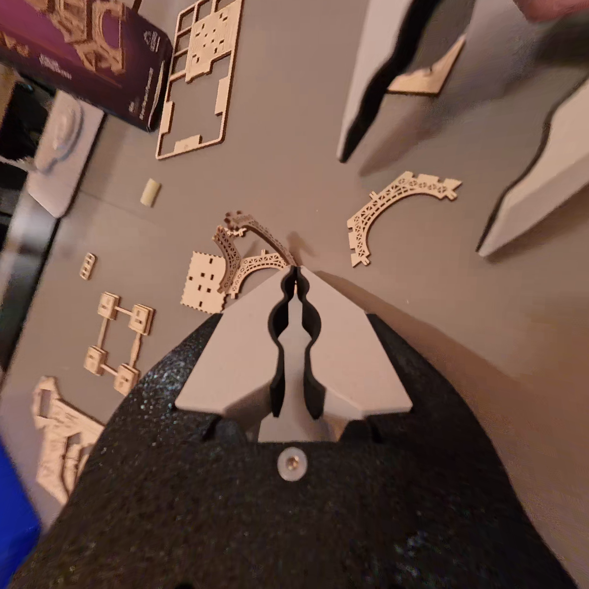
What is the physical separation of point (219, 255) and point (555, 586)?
208 millimetres

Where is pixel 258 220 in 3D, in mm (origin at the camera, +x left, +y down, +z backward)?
(27, -56, -188)

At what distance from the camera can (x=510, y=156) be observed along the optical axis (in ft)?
0.401

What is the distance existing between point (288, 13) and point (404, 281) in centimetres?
23.8

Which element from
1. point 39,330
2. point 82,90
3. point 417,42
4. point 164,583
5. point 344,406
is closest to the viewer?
point 164,583

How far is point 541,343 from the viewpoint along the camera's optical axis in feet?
0.357

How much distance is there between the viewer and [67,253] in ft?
1.051

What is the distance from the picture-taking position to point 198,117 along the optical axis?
9.24 inches

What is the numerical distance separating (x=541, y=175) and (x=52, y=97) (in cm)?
314.9

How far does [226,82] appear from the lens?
0.218 m

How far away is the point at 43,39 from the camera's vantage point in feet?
0.687

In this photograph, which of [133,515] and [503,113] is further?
[503,113]

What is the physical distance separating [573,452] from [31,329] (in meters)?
0.537

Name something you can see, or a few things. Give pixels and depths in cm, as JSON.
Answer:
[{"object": "square notched plate", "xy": [202, 291], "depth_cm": 20.2}, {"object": "purple box", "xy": [82, 60], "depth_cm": 22.3}, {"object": "curved lattice arch", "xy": [264, 237], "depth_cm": 14.8}, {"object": "grey worktop", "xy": [429, 294], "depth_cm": 13.1}]

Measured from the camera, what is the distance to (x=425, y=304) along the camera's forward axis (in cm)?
13.1

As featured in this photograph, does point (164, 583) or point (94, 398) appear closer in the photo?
point (164, 583)

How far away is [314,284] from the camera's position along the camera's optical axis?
4.54 inches

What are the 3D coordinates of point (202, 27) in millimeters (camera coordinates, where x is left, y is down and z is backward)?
(91, -264, -244)
